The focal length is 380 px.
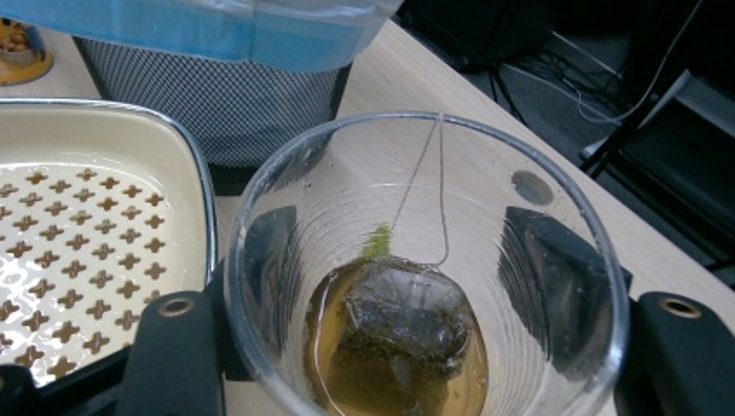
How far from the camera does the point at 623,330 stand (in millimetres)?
67

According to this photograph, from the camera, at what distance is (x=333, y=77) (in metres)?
0.282

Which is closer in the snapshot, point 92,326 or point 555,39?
point 92,326

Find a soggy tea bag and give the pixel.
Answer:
(403,326)

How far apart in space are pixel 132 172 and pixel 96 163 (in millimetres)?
17

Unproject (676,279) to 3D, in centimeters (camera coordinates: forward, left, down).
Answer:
(36.4, -30.2, 7.1)

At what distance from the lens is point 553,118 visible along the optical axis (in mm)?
1736

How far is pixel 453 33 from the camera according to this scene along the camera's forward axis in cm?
172.3

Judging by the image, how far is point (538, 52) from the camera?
6.856 ft

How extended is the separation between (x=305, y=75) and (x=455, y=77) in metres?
0.321

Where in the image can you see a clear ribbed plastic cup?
(423,260)

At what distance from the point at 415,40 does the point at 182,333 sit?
1.872 feet

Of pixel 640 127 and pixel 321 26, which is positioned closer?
pixel 321 26

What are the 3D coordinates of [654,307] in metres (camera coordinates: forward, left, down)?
(0.066, -0.051, 0.018)

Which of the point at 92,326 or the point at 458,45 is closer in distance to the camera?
the point at 92,326

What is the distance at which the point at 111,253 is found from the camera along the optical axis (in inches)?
6.01

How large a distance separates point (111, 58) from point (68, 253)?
0.462 ft

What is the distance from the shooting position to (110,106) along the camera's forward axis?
169mm

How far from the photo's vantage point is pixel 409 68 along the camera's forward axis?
0.501 m
